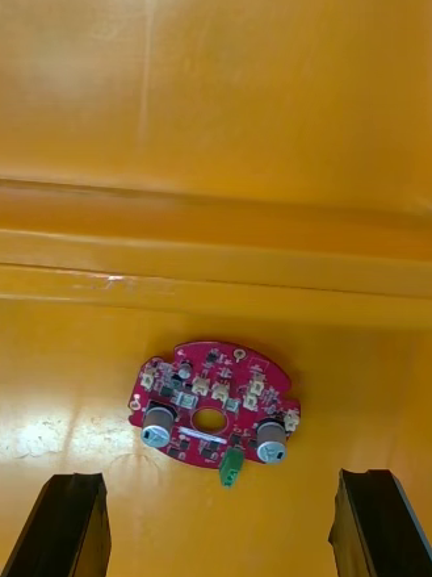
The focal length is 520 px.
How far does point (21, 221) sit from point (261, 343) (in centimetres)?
14.1

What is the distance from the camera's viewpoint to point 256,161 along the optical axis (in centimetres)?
25.0

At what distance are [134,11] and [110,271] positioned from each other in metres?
0.121

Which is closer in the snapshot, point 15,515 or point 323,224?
point 323,224

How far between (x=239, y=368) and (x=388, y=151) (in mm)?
134

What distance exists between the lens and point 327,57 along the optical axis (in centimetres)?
23.1

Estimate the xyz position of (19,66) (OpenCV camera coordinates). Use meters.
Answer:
(-0.093, -0.104, 0.235)

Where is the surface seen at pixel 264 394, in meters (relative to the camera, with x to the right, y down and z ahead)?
(0.026, 0.056, 0.282)

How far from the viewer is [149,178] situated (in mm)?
254

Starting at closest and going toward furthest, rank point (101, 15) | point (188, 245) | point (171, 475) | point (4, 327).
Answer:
point (188, 245), point (101, 15), point (4, 327), point (171, 475)

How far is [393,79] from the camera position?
0.234 m

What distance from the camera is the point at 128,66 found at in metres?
0.234

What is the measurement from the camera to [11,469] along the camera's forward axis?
0.322m

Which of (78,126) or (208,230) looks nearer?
(208,230)

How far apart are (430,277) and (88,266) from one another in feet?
0.443

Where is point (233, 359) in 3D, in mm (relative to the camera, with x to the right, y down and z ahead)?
(9, 37, 275)

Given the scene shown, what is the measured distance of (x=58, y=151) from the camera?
0.820 feet

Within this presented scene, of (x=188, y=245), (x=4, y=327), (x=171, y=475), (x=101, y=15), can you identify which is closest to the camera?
(x=188, y=245)

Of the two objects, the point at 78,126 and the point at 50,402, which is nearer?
the point at 78,126

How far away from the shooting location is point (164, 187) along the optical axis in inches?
10.05

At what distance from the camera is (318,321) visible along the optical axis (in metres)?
0.211

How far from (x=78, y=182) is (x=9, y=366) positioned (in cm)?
11.4

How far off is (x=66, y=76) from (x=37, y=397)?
17.7 cm
